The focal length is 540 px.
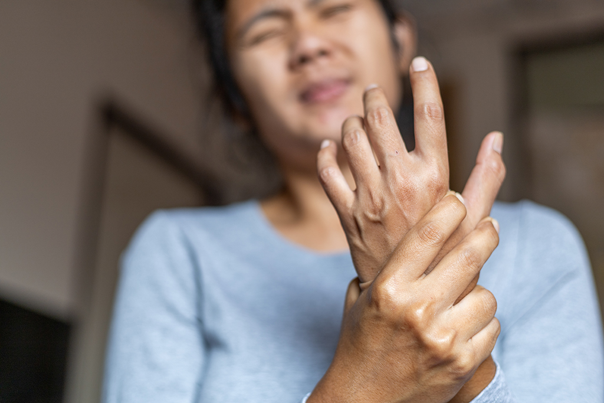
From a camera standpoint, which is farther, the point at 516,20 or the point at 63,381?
the point at 516,20

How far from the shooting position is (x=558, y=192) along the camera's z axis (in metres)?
2.85

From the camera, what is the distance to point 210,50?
107 centimetres

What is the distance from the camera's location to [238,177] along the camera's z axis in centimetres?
342

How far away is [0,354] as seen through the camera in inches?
63.9

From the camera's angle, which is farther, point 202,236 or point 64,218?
point 64,218

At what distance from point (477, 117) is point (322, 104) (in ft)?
8.38

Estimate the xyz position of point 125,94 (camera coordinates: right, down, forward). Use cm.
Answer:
(-86, -52, 260)

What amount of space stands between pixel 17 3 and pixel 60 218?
2.70 feet

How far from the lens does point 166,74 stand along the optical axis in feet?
9.93

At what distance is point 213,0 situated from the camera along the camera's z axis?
1.01 metres

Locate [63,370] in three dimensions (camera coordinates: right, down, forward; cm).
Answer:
(-90, 64, 203)

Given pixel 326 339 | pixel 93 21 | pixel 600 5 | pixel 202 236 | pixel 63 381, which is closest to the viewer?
pixel 326 339

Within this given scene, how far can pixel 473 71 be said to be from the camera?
3.20 metres

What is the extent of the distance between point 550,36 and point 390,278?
3139 millimetres

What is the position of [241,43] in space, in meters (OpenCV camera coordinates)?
(-0.10, -0.26, 0.89)

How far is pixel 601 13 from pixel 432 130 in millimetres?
3079

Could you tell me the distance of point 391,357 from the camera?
45cm

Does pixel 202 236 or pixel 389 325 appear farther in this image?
pixel 202 236

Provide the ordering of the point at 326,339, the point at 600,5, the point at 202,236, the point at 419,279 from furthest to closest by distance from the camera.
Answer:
the point at 600,5 → the point at 202,236 → the point at 326,339 → the point at 419,279

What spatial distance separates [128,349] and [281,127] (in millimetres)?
387

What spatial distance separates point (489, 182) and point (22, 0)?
6.81 ft

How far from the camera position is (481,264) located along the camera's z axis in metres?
0.46
